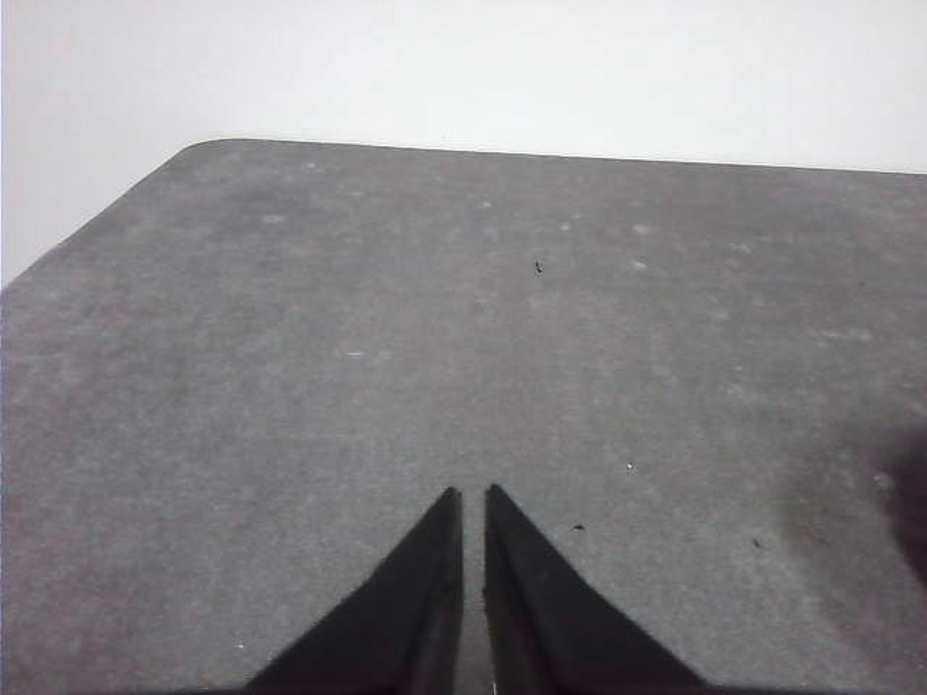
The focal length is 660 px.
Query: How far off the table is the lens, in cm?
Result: It's 20.9 cm up.
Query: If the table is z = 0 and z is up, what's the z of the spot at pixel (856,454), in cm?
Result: Its height is 0.0 cm.
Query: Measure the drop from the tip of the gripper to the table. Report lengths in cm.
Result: The drop is 11.8 cm.
